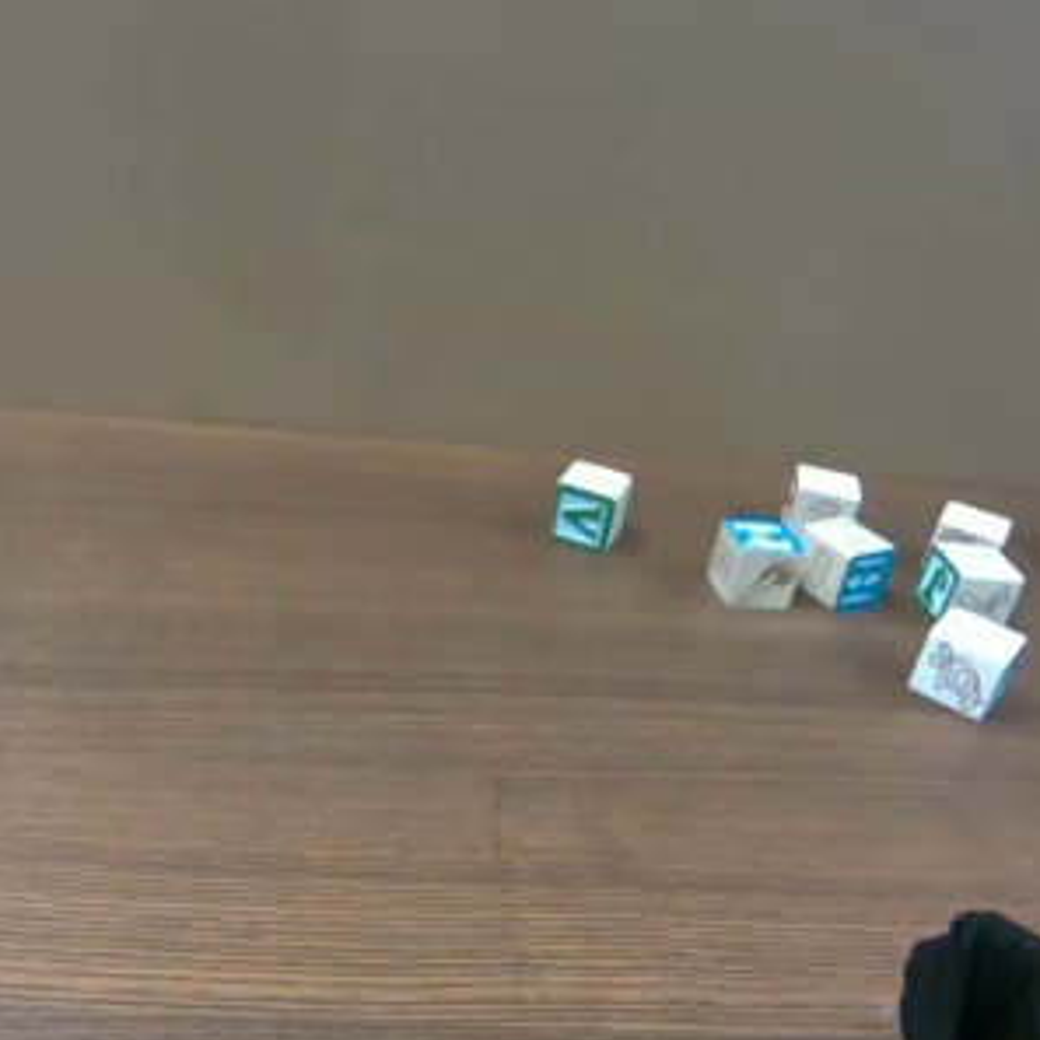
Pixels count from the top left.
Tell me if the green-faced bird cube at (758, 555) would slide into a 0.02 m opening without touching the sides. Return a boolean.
False
